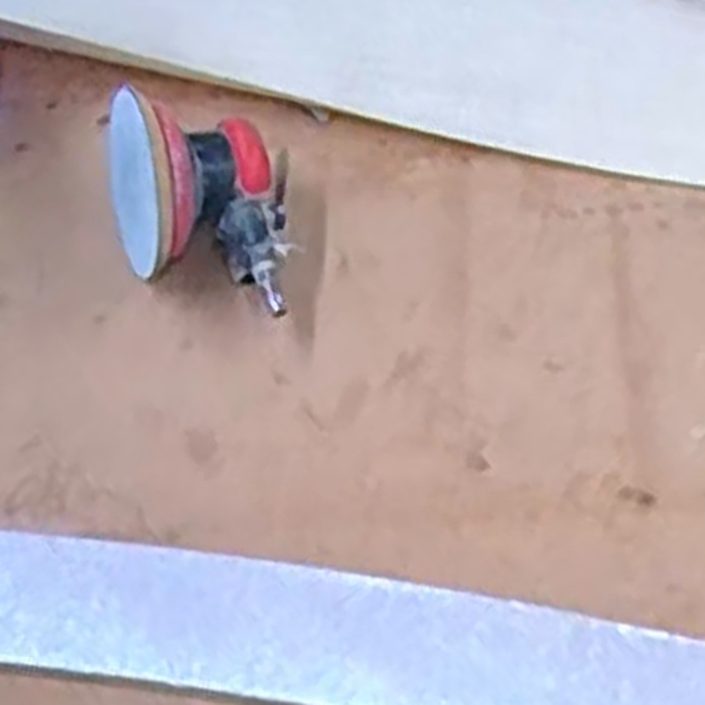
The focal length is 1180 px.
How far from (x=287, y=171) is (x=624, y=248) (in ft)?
0.751

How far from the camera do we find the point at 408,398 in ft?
2.302

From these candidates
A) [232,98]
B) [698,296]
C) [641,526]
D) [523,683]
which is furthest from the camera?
[232,98]

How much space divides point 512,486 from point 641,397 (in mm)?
94

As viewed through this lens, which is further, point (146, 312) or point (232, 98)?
point (232, 98)

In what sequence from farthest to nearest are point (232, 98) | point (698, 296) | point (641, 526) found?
point (232, 98)
point (698, 296)
point (641, 526)

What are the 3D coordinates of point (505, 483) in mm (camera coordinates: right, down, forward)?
(85, 72, 662)

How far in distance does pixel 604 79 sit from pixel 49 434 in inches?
17.63

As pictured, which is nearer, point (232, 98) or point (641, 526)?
point (641, 526)

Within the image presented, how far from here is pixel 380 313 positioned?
29.07 inches

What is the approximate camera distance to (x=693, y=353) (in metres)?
0.693

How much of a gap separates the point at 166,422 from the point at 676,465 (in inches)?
11.54

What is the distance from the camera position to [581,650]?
51.0cm

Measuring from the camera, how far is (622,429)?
26.51 inches

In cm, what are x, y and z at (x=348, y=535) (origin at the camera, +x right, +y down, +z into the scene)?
(-0.2, 9.7, 65.1)

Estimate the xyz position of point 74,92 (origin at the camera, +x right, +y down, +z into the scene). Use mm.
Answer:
(-204, -191, 868)

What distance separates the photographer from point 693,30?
847 millimetres

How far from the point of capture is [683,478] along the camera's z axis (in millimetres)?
655

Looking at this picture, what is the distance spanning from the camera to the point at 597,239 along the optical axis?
2.468 feet

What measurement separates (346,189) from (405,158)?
5.0cm

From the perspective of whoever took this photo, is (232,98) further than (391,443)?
Yes

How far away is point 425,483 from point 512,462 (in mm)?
51

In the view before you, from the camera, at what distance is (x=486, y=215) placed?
77.1 cm
